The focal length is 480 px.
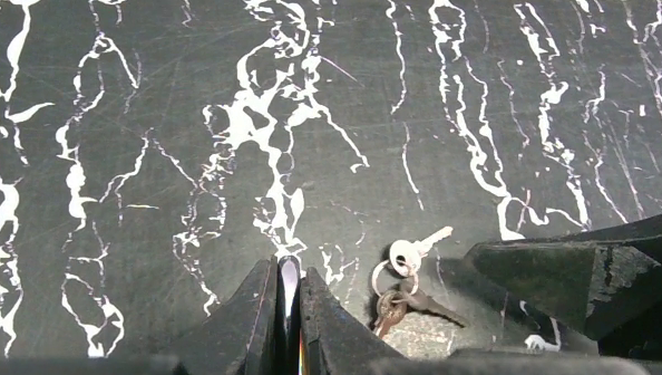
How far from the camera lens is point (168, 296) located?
22.9cm

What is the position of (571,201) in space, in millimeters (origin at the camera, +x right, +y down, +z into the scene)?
(142, 9, 295)

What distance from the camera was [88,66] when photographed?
0.868 feet

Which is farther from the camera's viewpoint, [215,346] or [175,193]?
[175,193]

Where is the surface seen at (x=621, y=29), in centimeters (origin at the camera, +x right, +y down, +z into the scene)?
(20.0, -10.8, 35.3)

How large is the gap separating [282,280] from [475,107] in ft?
0.706

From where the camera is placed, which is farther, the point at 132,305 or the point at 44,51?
the point at 44,51

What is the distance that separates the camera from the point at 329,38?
0.993 ft

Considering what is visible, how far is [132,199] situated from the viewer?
243 millimetres

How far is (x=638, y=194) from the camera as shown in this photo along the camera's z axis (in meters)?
0.306

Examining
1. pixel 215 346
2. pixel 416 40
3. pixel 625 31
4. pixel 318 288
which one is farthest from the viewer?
pixel 625 31

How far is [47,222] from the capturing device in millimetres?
230

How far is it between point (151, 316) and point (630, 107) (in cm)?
32.1

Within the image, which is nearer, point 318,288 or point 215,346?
point 215,346

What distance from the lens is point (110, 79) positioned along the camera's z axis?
0.264 meters

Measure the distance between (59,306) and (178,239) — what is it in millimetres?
64

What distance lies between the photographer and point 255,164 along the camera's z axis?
26.3 cm

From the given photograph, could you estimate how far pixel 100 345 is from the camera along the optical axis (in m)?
0.215

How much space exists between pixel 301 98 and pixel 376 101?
0.147 ft

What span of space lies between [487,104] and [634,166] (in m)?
0.100

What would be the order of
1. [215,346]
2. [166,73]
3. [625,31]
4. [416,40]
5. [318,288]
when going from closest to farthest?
[215,346] < [318,288] < [166,73] < [416,40] < [625,31]

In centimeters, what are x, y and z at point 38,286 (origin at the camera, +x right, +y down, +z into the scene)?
(-14.1, 4.7, 21.9)

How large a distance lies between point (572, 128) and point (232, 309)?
0.916 ft
